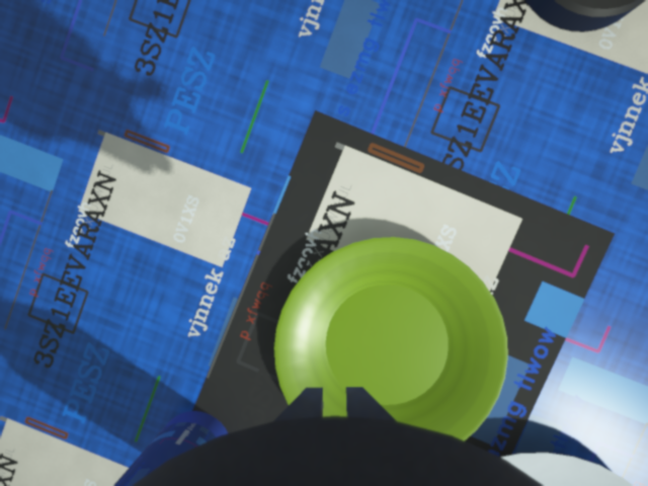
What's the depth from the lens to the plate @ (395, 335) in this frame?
around 247mm
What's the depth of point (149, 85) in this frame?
around 252mm
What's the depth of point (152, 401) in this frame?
around 261mm
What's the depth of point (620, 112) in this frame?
around 239mm
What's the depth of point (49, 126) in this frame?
around 256mm
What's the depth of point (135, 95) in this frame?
around 252mm
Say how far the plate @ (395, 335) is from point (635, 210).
around 188mm
